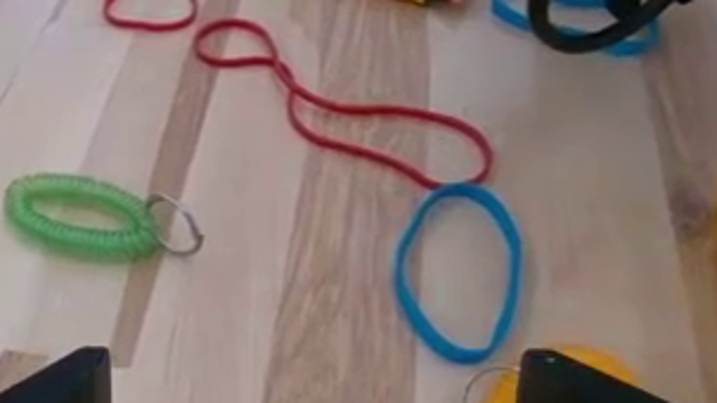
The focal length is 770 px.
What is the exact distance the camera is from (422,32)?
1.174ft

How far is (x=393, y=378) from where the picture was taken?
0.797ft

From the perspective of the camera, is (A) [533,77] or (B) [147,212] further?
(A) [533,77]

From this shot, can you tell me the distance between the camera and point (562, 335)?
0.847 ft

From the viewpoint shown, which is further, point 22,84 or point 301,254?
point 22,84

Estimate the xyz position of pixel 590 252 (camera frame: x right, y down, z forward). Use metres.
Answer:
(0.079, 0.018, 0.282)

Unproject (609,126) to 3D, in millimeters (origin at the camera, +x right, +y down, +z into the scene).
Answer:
(97, -29, 325)

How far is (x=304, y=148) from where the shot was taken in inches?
12.06

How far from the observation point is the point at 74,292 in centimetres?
25.3

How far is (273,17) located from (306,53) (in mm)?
30

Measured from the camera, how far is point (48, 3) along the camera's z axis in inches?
14.15

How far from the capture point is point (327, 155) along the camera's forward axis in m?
0.30

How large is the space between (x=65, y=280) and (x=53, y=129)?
0.08 metres

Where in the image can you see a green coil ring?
[84,214]

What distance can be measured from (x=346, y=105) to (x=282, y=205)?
0.06 m

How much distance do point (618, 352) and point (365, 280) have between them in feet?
0.27

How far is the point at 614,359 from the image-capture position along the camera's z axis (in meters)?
0.25

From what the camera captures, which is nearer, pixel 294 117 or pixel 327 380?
pixel 327 380
